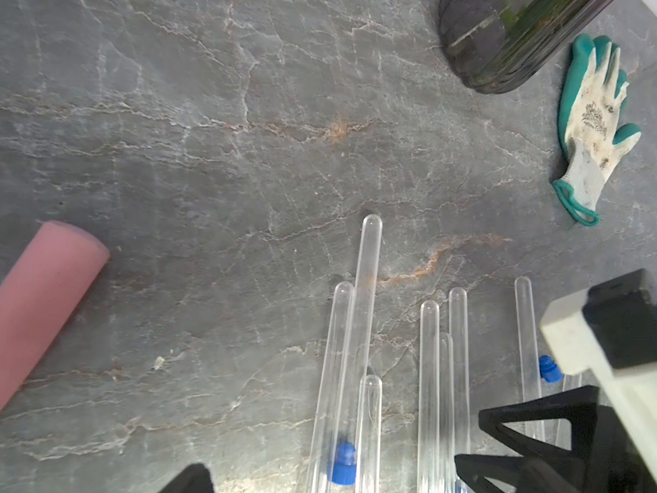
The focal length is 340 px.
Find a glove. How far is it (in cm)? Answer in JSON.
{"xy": [594, 92], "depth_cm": 38.4}
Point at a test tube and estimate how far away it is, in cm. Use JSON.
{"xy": [362, 313], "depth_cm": 23.0}
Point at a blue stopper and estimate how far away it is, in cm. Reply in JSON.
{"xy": [345, 463], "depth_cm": 20.6}
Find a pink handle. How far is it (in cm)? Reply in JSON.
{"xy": [28, 309], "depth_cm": 13.5}
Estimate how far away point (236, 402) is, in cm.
18.8
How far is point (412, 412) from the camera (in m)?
0.244
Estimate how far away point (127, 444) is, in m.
0.163
